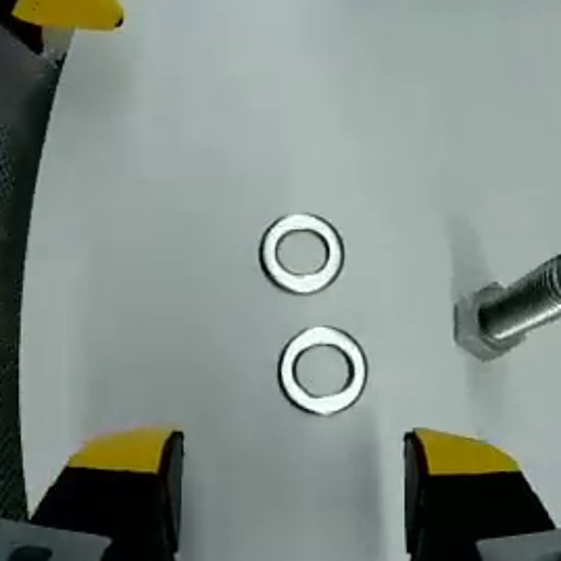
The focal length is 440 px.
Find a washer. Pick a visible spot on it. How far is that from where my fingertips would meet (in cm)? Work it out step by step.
Where the fingertips would meet: at (311, 422), depth: about 12.8 cm
Washer: at (311, 338), depth: about 17.8 cm
Forward = object depth - fingertip depth = 17.8 - 12.8 = 5.0 cm
Right of the fingertips: about 0.4 cm
Down from the fingertips: about -1.6 cm
Straight-line distance = sqrt(forward^2 + right^2 + down^2) = sqrt(5.0^2 + 0.4^2 + (-1.6)^2) = 5.3 cm
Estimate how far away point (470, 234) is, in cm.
19.9
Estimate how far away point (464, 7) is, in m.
0.271
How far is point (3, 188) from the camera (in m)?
0.209
